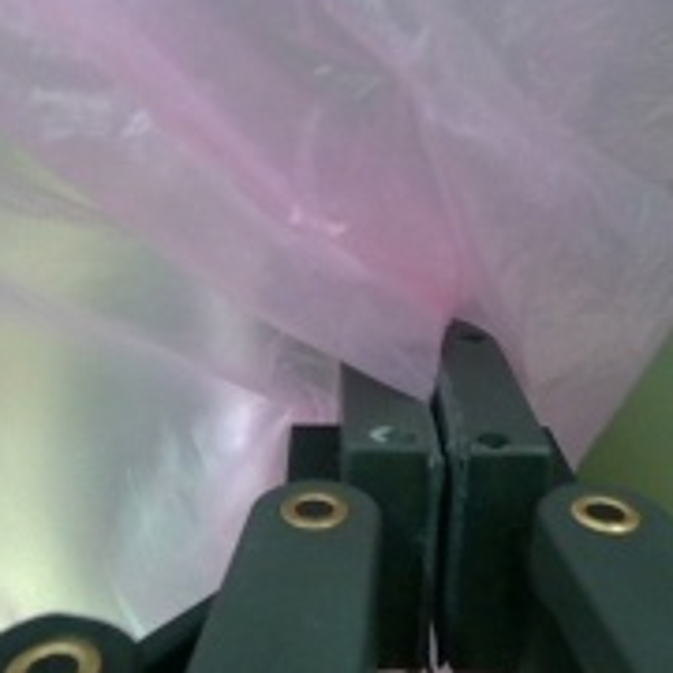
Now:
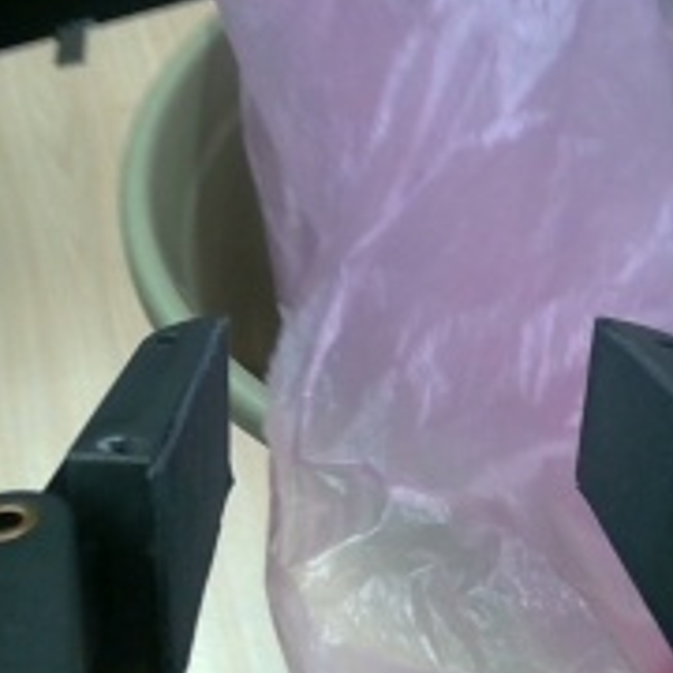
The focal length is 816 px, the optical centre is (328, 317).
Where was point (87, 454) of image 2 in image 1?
on the gripper
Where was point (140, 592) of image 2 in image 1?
on the gripper
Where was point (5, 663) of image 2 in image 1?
on the gripper
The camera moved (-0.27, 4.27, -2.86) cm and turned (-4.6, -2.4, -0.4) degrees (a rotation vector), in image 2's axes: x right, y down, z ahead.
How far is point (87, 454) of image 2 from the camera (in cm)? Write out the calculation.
Same point in image 1: it moves with the camera, so can't triangulate
Depth ~ 7.0 cm
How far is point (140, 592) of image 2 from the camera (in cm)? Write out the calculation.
Same point in image 1: it moves with the camera, so can't triangulate
Depth ~ 7.2 cm
